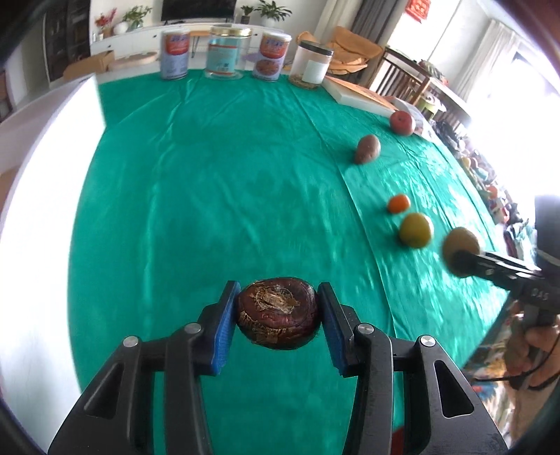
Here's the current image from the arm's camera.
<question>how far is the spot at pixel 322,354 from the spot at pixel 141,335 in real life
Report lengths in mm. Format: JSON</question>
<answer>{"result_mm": 153}</answer>
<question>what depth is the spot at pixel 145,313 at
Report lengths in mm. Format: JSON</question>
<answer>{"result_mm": 144}</answer>
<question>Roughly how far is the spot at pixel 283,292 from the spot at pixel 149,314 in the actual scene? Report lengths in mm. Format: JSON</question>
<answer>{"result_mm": 119}</answer>
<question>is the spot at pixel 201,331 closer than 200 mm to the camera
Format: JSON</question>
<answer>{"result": true}</answer>
